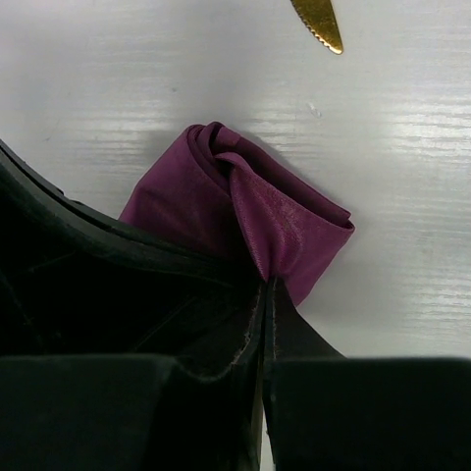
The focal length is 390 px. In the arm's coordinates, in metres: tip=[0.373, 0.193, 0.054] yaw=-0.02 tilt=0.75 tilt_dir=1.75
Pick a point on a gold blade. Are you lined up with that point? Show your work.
Gold blade: at (316, 14)
Spot straight below the gripper: (281, 272)
Offset right in the image ≈ 0.016 m
Offset up in the image ≈ 0.105 m
Image right, in the arm's axes = (cos(yaw), sin(yaw)) = (cos(-0.02), sin(-0.02)) = (1.000, -0.020)
Image up, in the arm's axes = (-sin(yaw), cos(yaw)) = (0.020, 1.000)
Move = offset right · image right + offset up · image up = 0.016 · (1.000, -0.020) + 0.105 · (0.020, 1.000) = (0.018, 0.105) m
New position = tip + move = (0.373, 0.193) + (0.018, 0.105) = (0.391, 0.298) m
Length of the move = √(0.018² + 0.105²) = 0.107 m
Lined up (within 0.02 m)? 0.107 ≥ 0.02, so no
